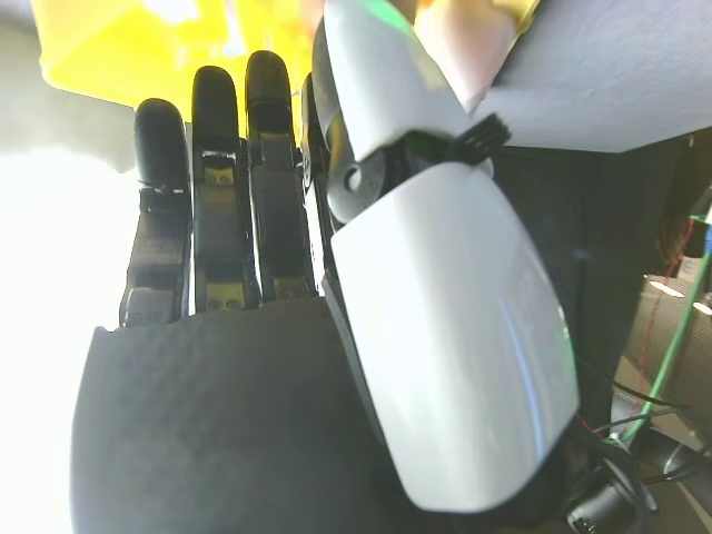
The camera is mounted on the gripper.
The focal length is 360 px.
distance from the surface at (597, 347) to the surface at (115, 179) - 103.6 centimeters
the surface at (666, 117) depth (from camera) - 35.8 centimeters
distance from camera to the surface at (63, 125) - 29.5 centimeters
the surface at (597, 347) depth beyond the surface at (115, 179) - 54.0 centimeters
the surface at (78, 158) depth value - 30.8 centimeters
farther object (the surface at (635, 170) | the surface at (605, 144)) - the surface at (635, 170)
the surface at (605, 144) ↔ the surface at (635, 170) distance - 32.8 centimeters
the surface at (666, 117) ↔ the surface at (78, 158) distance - 58.7 centimeters
